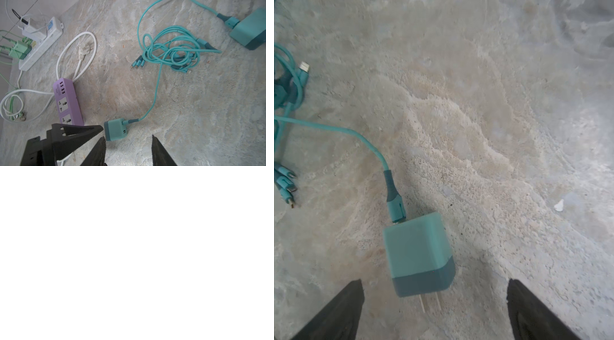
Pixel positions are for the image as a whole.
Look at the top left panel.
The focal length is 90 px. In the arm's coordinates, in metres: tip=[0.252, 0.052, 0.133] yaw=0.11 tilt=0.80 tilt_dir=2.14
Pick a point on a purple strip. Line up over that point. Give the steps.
Purple strip: at (67, 103)
Where the gripper would land: (150, 125)
Offset right in the picture ≈ -0.228 m
Offset up in the picture ≈ 0.053 m
Picture right, in the arm's axes = (cos(yaw), sin(yaw)) = (cos(0.11), sin(0.11)) = (0.994, 0.110)
Picture up, in the arm's axes = (-sin(yaw), cos(yaw)) = (-0.110, 0.994)
Move = offset right * picture right + offset up * picture up = -0.228 * (0.994, 0.110) + 0.053 * (-0.110, 0.994) = (-0.232, 0.028) m
Target = tip + move = (0.252, 0.052) + (-0.232, 0.028) = (0.020, 0.080) m
Distance to move = sqrt((-0.232)^2 + 0.028^2) = 0.234 m
Lined up to begin with (within 0.02 m)? 0.234 >= 0.02, so no
